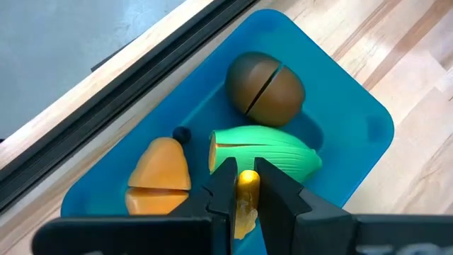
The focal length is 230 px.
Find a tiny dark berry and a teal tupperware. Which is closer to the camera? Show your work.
Tiny dark berry: at (182, 133), depth ≈ 19.7 cm
Teal tupperware: at (354, 121), depth ≈ 17.6 cm
Comparison: 17.6 < 19.7
Closer to the camera: teal tupperware
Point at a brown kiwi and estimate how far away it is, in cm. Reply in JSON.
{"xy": [265, 84], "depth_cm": 16.9}
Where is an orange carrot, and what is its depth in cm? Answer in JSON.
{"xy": [159, 173], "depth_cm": 16.1}
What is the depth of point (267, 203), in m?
0.082
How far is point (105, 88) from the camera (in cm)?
18.1
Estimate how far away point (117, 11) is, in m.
1.076
